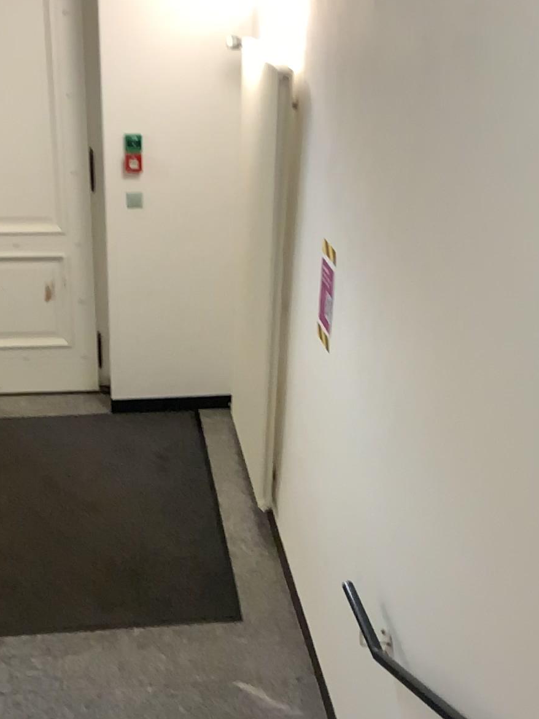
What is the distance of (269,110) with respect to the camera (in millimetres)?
4236

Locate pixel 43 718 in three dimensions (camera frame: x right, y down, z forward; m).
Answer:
(-0.84, 1.34, 3.56)

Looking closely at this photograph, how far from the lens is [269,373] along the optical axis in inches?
179

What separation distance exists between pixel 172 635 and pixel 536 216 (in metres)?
2.75

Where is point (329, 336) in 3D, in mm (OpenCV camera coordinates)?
(217, -84, 3590)

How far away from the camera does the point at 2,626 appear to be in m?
4.03

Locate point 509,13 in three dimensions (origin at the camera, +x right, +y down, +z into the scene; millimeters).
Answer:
(463, -670, 1971)

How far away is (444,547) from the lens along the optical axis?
2.41m

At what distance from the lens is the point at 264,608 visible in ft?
13.8

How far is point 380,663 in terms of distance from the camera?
301 cm

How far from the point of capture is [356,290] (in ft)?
10.6

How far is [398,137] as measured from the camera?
2.75m

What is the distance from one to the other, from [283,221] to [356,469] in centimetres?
138

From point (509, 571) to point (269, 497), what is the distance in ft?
9.54

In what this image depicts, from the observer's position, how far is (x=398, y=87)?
274 centimetres

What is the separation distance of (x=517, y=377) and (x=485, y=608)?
0.53 metres
